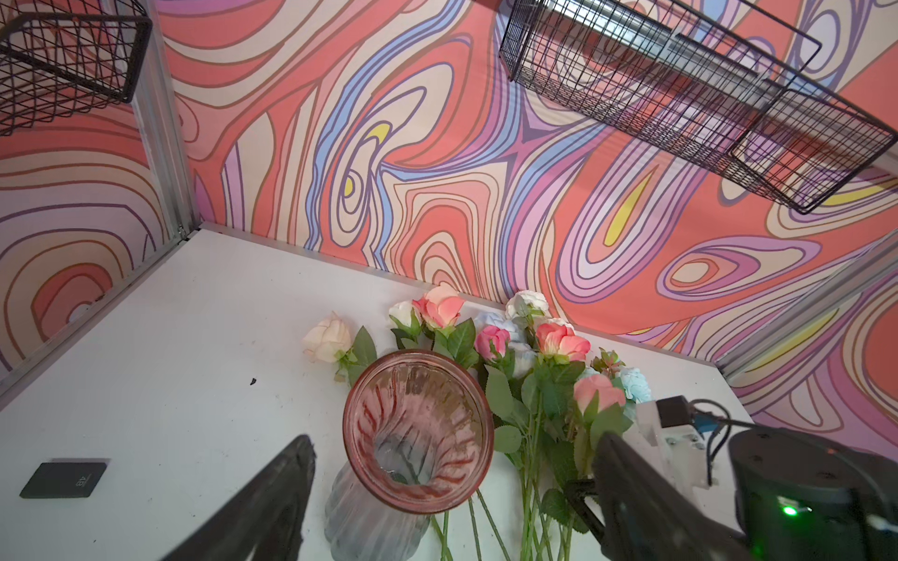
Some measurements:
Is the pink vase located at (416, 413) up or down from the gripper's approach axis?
down

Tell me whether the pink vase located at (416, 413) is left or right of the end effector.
left

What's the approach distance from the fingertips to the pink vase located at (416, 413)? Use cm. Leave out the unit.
11.7

